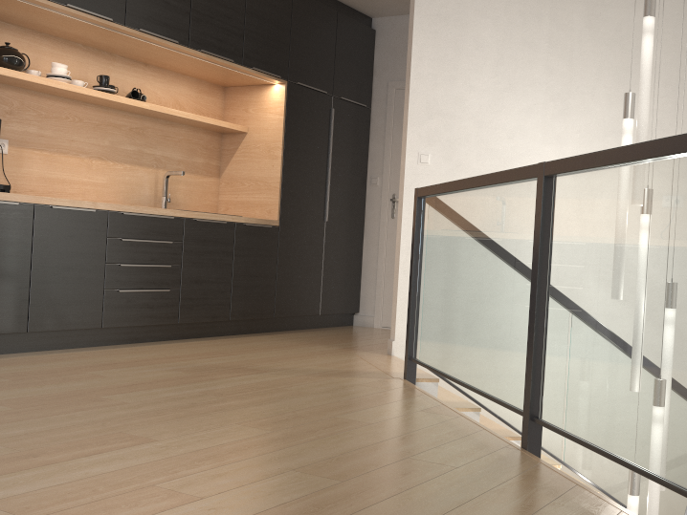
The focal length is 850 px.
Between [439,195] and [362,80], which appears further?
[362,80]

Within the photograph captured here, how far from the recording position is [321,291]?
691 cm

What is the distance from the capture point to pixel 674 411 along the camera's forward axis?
210 centimetres

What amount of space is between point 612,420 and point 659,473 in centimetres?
26

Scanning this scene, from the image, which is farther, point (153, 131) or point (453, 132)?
point (153, 131)

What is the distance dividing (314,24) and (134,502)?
16.8 feet

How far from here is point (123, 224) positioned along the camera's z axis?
16.9ft

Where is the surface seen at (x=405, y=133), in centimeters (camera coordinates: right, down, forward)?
(40, -80, 542)

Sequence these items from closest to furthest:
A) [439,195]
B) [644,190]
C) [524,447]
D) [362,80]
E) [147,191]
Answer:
1. [644,190]
2. [524,447]
3. [439,195]
4. [147,191]
5. [362,80]

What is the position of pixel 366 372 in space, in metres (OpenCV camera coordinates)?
(0.13, 0.62, 4.61)

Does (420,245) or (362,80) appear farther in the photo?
(362,80)

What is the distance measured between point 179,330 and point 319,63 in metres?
2.44

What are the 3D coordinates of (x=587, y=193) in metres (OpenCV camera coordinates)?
(0.76, -0.20, 2.62)

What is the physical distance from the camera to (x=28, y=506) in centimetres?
207

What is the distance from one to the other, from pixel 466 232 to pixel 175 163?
10.6 ft

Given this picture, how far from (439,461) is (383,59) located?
206 inches

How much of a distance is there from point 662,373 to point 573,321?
519mm

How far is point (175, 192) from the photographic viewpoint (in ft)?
20.8

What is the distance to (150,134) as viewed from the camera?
609cm

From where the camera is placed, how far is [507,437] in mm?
4574

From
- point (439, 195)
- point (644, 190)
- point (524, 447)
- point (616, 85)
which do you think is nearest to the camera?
point (644, 190)

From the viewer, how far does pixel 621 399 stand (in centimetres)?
235

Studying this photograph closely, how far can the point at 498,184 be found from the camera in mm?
3338
